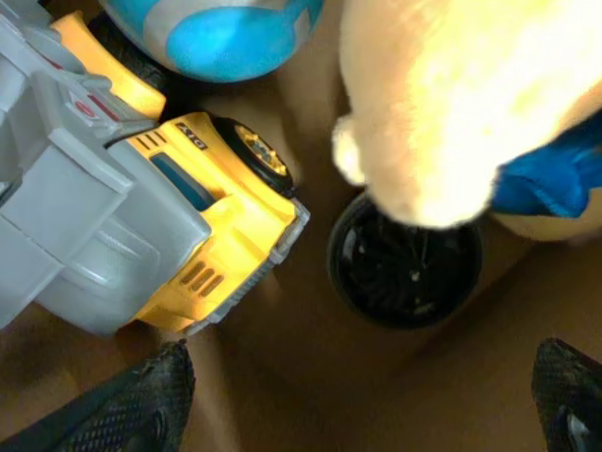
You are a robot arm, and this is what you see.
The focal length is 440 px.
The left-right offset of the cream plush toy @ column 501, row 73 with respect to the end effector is 0.9 in to the right.
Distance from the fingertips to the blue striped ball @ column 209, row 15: 3.2 in.
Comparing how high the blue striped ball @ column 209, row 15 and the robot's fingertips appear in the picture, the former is higher.
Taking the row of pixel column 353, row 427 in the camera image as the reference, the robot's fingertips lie above it.
